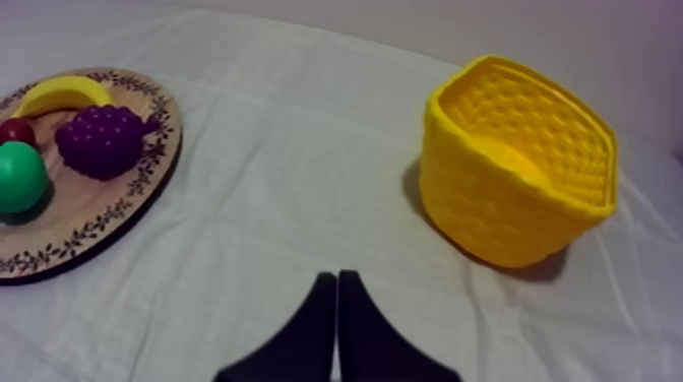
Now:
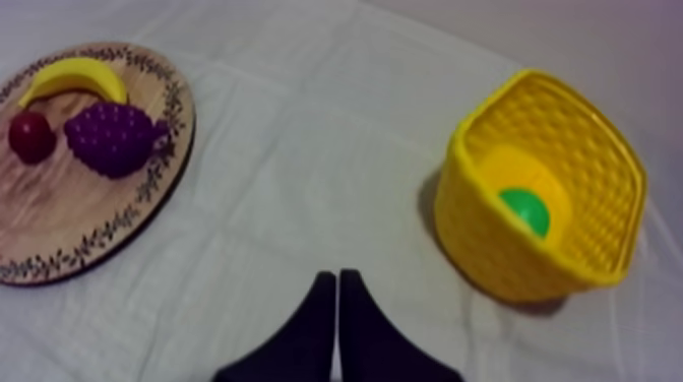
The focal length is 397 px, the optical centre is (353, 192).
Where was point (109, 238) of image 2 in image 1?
[100, 229]
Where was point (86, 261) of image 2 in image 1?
[77, 252]
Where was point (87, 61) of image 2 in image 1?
[77, 78]
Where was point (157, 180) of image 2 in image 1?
[148, 175]
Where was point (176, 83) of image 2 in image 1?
[162, 97]
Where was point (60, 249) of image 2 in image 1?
[50, 244]
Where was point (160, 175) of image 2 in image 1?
[151, 171]
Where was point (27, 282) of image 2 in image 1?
[14, 277]
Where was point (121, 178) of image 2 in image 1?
[112, 179]
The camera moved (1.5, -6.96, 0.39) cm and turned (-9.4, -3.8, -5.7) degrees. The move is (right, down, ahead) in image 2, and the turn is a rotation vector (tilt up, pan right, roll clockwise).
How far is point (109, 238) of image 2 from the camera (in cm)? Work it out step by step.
Match in image 1: (100, 229)
Lens distortion: too large to triangulate
Estimated depth ≈ 26.7 cm
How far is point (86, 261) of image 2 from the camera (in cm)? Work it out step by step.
Match in image 1: (77, 252)
Lens distortion: too large to triangulate
Estimated depth ≈ 25.2 cm
